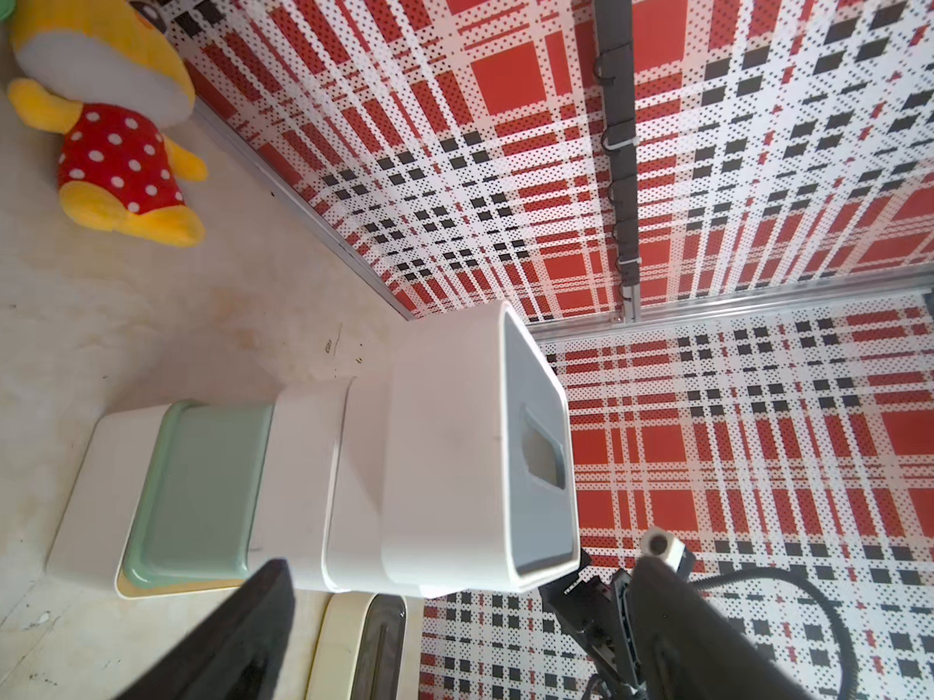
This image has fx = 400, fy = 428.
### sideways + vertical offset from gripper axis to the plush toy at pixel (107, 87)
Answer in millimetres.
left: 284 mm, up: 121 mm

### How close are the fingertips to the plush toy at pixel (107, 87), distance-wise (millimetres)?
442 mm

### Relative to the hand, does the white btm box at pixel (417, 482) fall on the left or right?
left

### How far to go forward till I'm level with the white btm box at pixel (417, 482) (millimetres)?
72 mm

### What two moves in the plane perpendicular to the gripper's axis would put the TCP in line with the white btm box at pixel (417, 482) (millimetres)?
left: 19 mm, down: 40 mm

